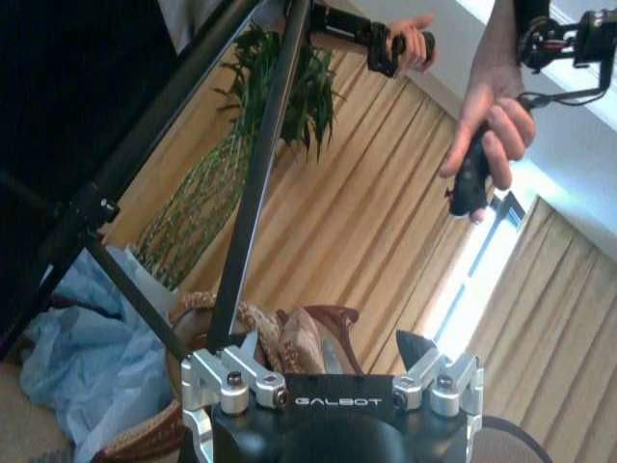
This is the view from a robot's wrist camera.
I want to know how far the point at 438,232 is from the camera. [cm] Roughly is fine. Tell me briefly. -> The point at 438,232 has a depth from the camera of 243cm.
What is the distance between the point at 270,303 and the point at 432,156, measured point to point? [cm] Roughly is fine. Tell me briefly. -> The point at 432,156 lies at a distance from the point at 270,303 of about 156cm.
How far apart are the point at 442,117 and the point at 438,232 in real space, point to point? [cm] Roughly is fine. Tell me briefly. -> The point at 438,232 lies at a distance from the point at 442,117 of about 78cm.
